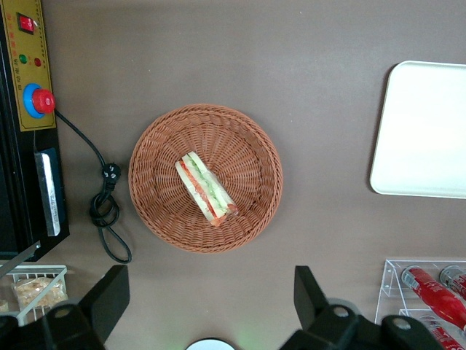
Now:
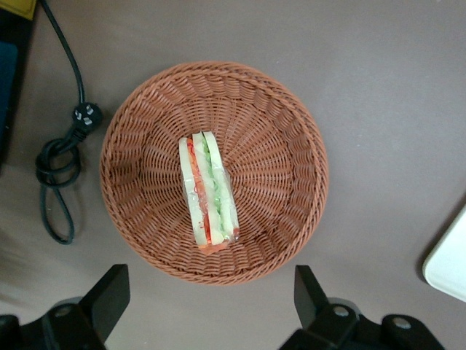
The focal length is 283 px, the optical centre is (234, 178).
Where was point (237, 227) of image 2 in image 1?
[230, 203]
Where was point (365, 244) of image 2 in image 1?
[325, 183]
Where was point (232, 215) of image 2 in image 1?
[224, 196]
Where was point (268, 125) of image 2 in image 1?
[227, 132]
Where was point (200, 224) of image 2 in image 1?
[206, 209]
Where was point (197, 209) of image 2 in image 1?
[201, 201]
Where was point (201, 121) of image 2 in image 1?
[183, 147]
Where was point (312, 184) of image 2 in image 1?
[268, 159]
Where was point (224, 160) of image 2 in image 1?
[208, 165]
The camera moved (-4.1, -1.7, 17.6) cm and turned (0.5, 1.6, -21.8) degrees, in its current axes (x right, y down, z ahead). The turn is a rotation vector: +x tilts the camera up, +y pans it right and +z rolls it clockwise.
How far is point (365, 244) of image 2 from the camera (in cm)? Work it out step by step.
Same point in image 1: (325, 183)
Lens distortion: small
Without the rotation = (325, 183) rotated by (-0.5, -1.6, 21.8) degrees = (308, 217)
Disparity in x = 308 − 365 = -57 px
Pixels from centre = 308 − 234 = 74 px
Depth = (focal length × move right − pixels from centre × move ahead) ÷ disparity = (283 × (-4.1) − 74 × 17.6) ÷ (-57) = (-1160.3 − 1302.4) ÷ (-57) = -2462.7 ÷ (-57) = 43.2 cm
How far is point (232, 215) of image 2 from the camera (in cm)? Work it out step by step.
Same point in image 1: (224, 196)
Lens distortion: small
Without the rotation = (224, 196) rotated by (-0.5, -1.6, 21.8) degrees = (210, 192)
Disparity in y = 192 − 215 = -23 px
Pixels from centre = 192 − 178 = 14 px
Depth = (focal length × move down − pixels from centre × move ahead) ÷ disparity = (283 × (-1.7) − 14 × 17.6) ÷ (-23) = (-481.1 − 246.4) ÷ (-23) = -727.5 ÷ (-23) = 31.6 cm
